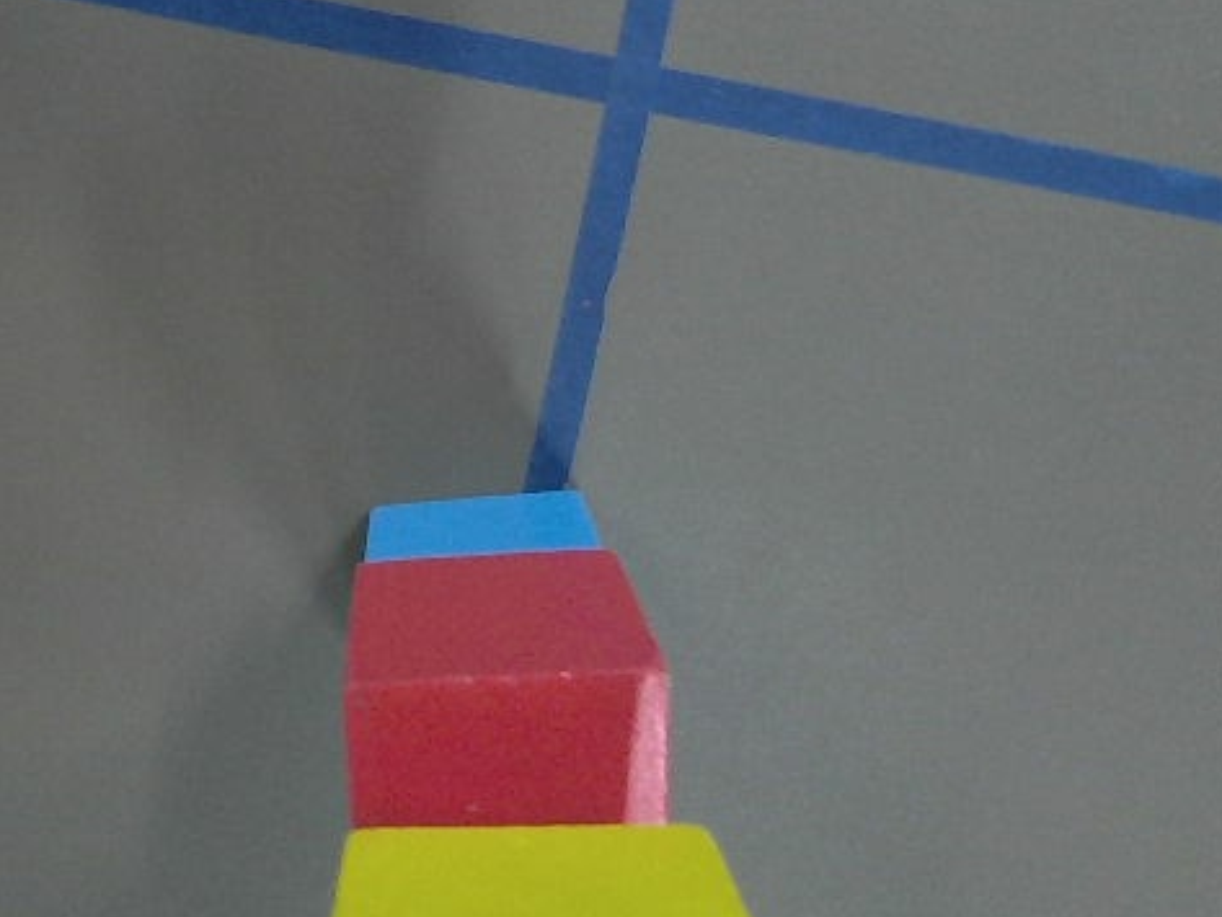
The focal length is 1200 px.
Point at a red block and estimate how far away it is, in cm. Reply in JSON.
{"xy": [497, 711], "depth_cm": 18.8}
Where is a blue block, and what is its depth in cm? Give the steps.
Location: (481, 528)
Endpoints: (369, 532), (593, 519)
Apparent size = sqrt((593 - 369)^2 + (532 - 519)^2) = 224 px
Real size: about 4.8 cm
Depth = focal length * real size / apparent size = 1200 * 4.8 / 224 = 25.7 cm
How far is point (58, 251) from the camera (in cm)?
26.2
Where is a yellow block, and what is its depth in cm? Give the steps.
Location: (541, 895)
Endpoints: (337, 891), (737, 891)
Apparent size = 737 - 337 = 400 px
Real size: about 4.8 cm
Depth = focal length * real size / apparent size = 1200 * 4.8 / 400 = 14.4 cm
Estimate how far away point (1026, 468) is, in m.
0.28
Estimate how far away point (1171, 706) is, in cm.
29.5
